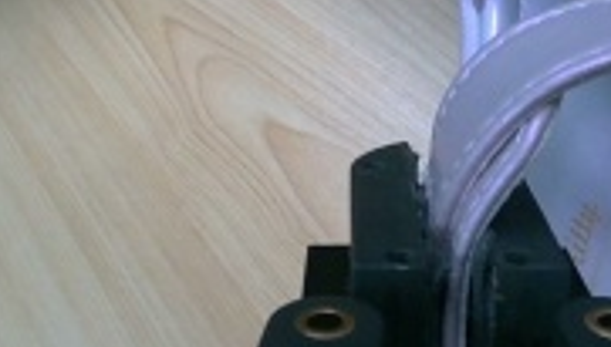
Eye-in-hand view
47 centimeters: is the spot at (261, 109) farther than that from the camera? no
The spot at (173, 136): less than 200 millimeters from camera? no
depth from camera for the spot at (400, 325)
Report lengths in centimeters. 8.0 centimeters
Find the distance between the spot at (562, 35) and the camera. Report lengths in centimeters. 8.9 centimeters
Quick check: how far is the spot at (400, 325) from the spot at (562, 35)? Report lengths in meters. 0.041 meters
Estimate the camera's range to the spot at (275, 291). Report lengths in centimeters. 22.7 centimeters
